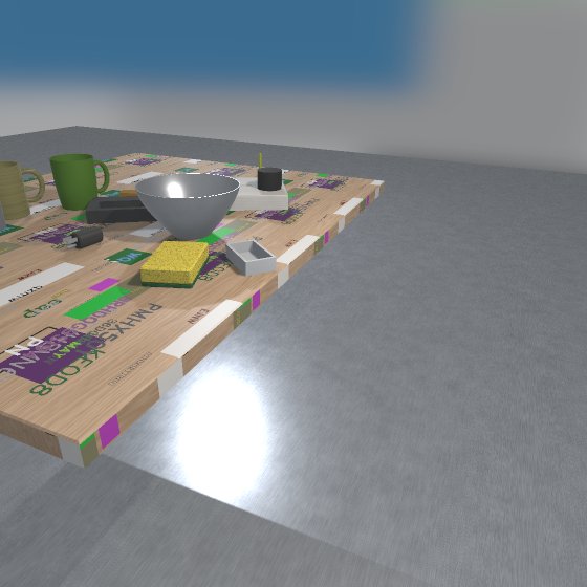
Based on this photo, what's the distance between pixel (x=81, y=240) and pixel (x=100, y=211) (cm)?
About 13.7 centimeters
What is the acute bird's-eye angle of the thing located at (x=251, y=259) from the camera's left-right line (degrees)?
About 63°
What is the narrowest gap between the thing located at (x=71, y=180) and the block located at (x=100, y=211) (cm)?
About 1.0 centimeters
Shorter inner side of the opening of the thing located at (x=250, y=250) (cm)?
About 4.0 centimeters
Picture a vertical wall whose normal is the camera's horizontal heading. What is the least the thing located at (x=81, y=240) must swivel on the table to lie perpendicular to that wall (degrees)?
About 29°
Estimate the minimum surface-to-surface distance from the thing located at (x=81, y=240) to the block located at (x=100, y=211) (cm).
About 8.7 centimeters
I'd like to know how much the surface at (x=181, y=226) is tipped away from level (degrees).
About 53°
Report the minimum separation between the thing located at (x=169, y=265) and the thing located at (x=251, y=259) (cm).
About 2.8 centimeters
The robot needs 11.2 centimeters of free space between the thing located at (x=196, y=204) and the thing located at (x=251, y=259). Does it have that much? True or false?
False
